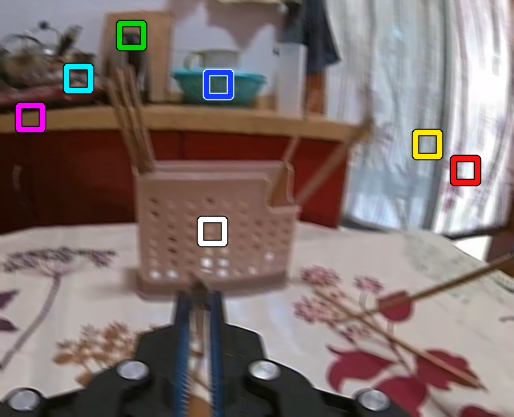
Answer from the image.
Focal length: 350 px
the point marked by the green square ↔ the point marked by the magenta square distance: 41.5 centimeters
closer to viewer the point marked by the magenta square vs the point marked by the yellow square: the point marked by the magenta square
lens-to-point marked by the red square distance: 157.7 centimeters
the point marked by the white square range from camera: 36.5 centimeters
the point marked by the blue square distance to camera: 96.5 centimeters
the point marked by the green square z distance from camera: 88.3 centimeters
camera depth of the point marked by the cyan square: 89.0 centimeters
